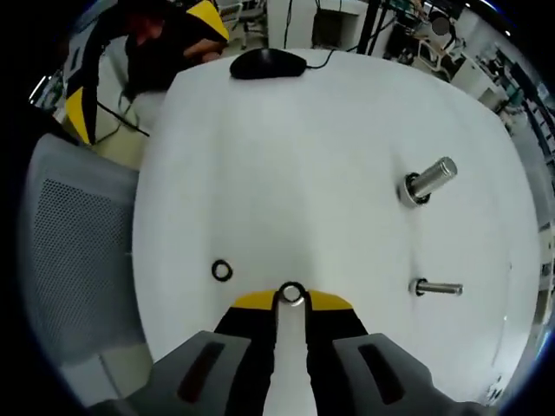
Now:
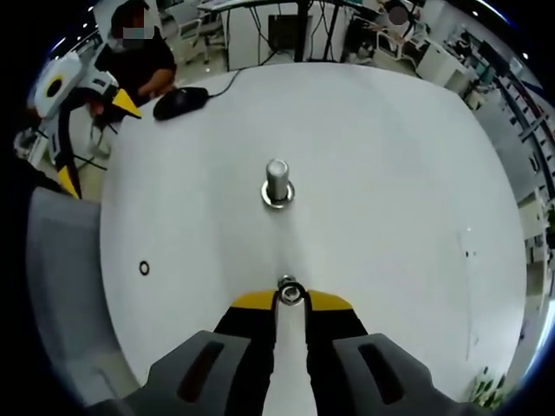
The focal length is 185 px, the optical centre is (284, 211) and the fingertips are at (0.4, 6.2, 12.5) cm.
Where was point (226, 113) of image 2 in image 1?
[320, 89]
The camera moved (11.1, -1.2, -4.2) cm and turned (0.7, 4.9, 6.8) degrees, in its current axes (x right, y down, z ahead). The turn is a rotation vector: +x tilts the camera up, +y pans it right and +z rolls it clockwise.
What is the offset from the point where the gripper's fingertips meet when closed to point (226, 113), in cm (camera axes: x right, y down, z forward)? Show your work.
Match in image 1: (320, 89)
Lens distortion: too large to triangulate
Depth ≈ 24.8 cm
Right of the camera ≈ -8.9 cm
Down from the camera ≈ -15.2 cm
Offset = (right, down, depth) − fingertips = (-8.9, -15.2, 24.8) − (0.4, 6.2, 12.5) = (-9.3, -21.4, 12.3) cm
Would the fingertips close on that exact spot? no
